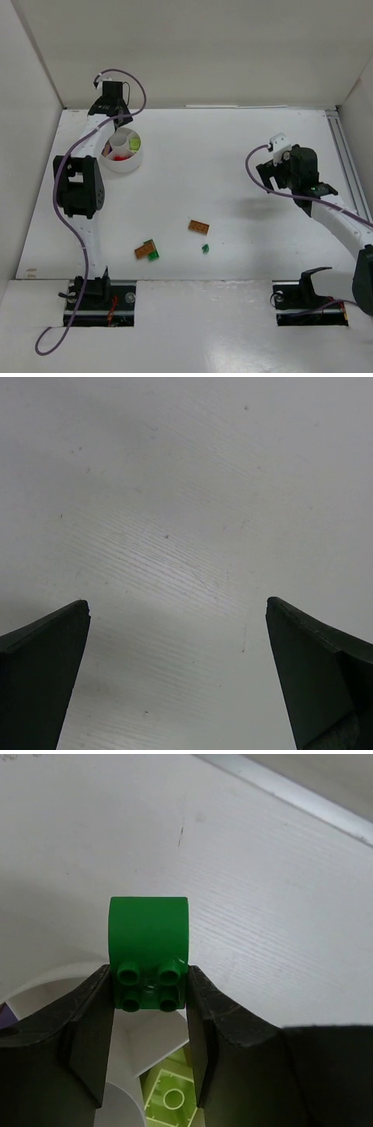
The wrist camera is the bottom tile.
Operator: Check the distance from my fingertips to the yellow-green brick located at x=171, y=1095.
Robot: about 0.091 m
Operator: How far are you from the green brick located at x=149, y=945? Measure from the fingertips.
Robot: about 0.023 m
